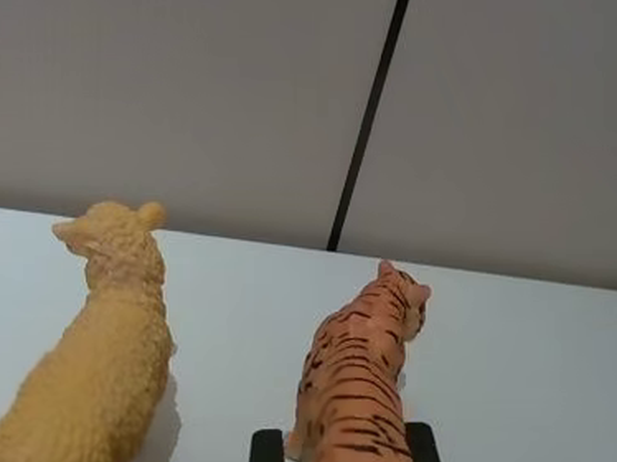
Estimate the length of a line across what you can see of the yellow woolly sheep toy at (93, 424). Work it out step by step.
Real size: about 2.7 cm
Opposite edges: (15, 396), (142, 442)
Apparent size = sqrt((142 - 15)^2 + (442 - 396)^2) = 135 px
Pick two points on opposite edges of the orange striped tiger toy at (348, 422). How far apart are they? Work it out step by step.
Real size: about 2.8 cm
Opposite edges: (296, 419), (405, 427)
Apparent size = sqrt((405 - 296)^2 + (427 - 419)^2) = 109 px
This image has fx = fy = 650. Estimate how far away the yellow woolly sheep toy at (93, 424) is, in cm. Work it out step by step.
Depth = focal length * real size / apparent size = 650 * 2.7 / 135 = 13.0 cm
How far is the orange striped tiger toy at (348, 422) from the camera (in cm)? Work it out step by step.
Depth = focal length * real size / apparent size = 650 * 2.8 / 109 = 16.7 cm
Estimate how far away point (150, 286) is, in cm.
15.7
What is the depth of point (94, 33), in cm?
21.5
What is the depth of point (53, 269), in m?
0.229
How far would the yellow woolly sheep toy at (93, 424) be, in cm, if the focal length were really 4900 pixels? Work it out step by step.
Depth = focal length * real size / apparent size = 4900 * 2.7 / 135 = 98.0 cm
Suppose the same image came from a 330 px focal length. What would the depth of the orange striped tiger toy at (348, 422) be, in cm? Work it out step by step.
Depth = focal length * real size / apparent size = 330 * 2.8 / 109 = 8.5 cm
